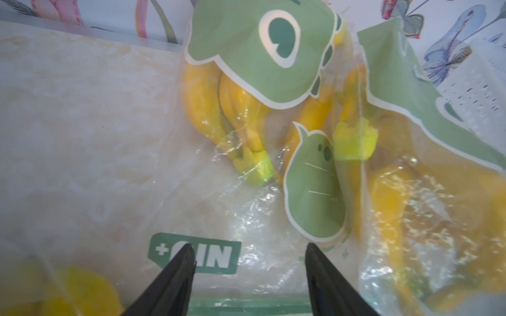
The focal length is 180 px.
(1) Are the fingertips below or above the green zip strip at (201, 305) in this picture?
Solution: Above
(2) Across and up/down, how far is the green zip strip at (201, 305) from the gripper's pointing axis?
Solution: Left 4.0 cm; down 8.0 cm
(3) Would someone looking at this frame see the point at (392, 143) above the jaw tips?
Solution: Yes
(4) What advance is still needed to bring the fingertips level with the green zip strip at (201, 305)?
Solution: 1.4 cm
